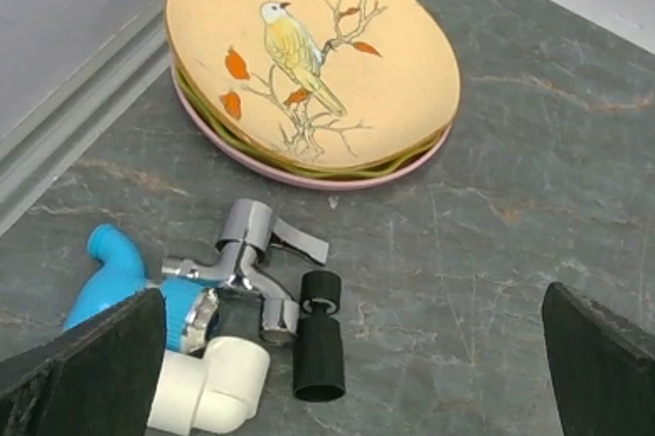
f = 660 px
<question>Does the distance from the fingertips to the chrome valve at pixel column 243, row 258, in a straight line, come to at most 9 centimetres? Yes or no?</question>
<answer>No.</answer>
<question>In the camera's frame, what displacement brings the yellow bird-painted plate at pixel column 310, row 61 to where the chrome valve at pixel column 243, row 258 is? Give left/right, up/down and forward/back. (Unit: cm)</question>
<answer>Left 3.1 centimetres, then down 13.0 centimetres, then back 8.5 centimetres.</answer>
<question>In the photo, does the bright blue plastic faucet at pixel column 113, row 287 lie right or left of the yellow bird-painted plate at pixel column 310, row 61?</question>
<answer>Left.</answer>
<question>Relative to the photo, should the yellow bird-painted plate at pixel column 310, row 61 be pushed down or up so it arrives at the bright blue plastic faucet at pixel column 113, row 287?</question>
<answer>Down.</answer>
